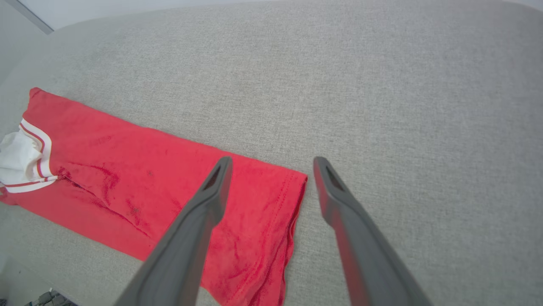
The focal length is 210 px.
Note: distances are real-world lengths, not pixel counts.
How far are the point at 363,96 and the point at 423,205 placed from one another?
125mm

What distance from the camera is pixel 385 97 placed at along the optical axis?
22.6 centimetres

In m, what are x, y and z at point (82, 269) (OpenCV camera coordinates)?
(-0.218, 0.140, 0.230)

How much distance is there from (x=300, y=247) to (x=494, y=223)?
16.6cm

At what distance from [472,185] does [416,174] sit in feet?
0.15

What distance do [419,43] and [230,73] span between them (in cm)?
24.5

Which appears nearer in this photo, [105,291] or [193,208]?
[193,208]

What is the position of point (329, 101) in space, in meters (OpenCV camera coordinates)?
(0.068, -0.055, 0.236)

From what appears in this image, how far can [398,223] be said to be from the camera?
0.18 meters

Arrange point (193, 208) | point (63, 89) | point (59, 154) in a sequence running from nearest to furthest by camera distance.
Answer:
point (193, 208) < point (59, 154) < point (63, 89)

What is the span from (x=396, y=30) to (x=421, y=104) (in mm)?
122

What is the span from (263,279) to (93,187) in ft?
0.73

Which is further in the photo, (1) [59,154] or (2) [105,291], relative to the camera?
(1) [59,154]

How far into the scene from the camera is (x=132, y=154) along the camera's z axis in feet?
0.82

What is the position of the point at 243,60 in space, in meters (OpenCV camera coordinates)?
(-0.037, -0.124, 0.289)

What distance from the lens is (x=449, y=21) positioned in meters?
0.26

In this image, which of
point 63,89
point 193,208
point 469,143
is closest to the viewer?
point 193,208

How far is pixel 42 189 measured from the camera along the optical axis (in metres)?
0.26

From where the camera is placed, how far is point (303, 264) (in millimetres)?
182

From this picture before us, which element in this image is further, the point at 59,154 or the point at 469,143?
the point at 59,154

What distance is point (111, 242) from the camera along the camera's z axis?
22.3 cm

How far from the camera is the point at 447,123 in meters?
0.20

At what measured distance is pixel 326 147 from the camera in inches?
8.48
